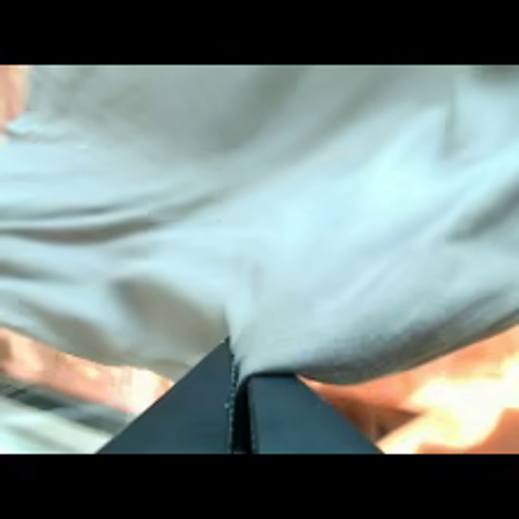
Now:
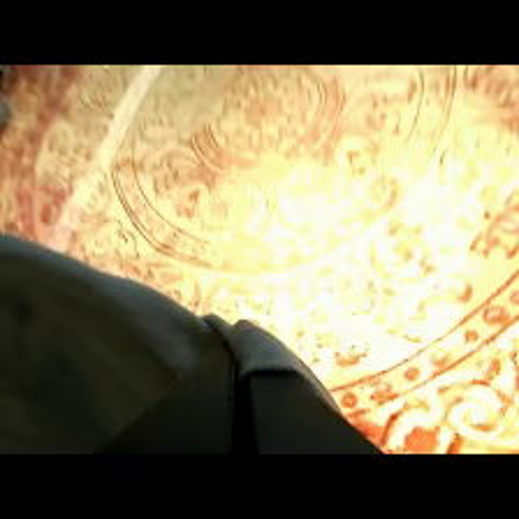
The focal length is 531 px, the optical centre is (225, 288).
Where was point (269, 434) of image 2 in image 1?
on the gripper
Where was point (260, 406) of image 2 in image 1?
on the gripper
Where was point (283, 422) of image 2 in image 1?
on the gripper
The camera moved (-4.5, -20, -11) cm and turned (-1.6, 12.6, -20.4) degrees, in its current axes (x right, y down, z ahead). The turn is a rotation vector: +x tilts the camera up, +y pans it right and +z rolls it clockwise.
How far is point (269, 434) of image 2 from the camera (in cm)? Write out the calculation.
Same point in image 1: it moves with the camera, so can't triangulate
Depth by eye ≈ 11.0 cm
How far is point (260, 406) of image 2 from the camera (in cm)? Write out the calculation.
Same point in image 1: it moves with the camera, so can't triangulate
Depth by eye ≈ 12.2 cm
